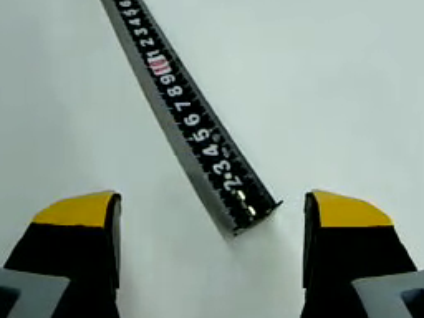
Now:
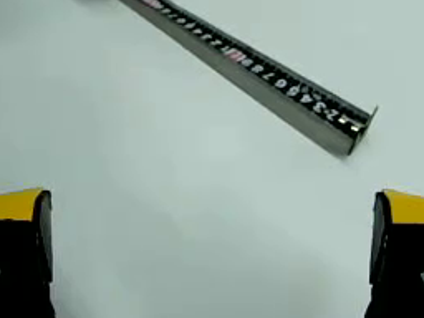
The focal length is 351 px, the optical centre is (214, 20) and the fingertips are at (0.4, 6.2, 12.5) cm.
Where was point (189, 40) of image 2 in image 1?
[123, 30]
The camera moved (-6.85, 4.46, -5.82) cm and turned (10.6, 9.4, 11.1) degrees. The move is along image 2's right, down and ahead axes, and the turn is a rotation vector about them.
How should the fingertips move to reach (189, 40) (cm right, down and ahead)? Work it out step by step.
Same point in image 1: (123, 30)
Lens distortion: small
With the camera's turn undone = (123, 30) rotated by (-10.6, -9.4, -11.1) degrees = (65, 123)
Parallax in x = 65 - 189 = -124 px
Pixels from centre = 65 - 214 = -149 px
Depth = (focal length * move right - pixels from centre * move ahead) / parallax = (351 * (-6.85) - (-149) * (-5.82)) / (-124) = (-2404.35 - 867.18) / (-124) = -3271.53 / (-124) = 26.4 cm
Right of the camera = (x - centre x) * depth / focal length = (189 - 214) * 26.4 / 351 = -1.9 cm
Down from the camera = (y - centre y) * depth / focal length = (40 - 20) * 26.4 / 351 = 1.5 cm
From the fingertips = (right, down, depth) - fingertips = (-1.9, 1.5, 26.4) - (0.4, 6.2, 12.5) = (-2.3, -4.7, 13.9) cm
Between the fingers? no
